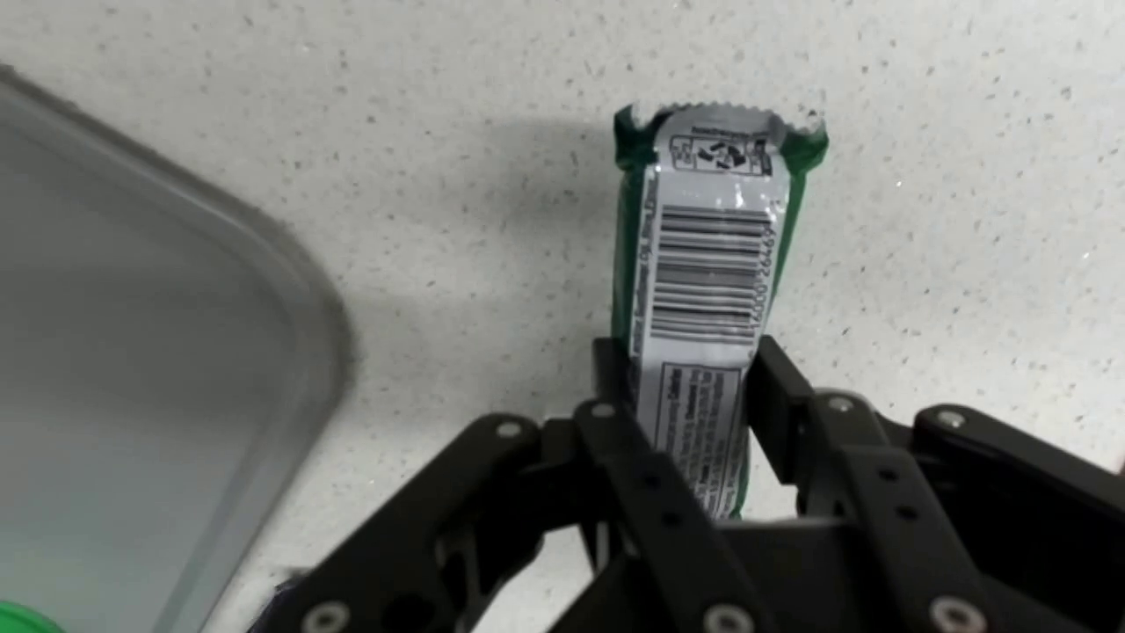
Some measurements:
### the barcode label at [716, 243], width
roughly 26 mm

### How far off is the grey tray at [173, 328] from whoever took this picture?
roughly 235 mm

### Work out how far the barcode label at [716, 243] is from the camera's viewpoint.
roughly 140 mm

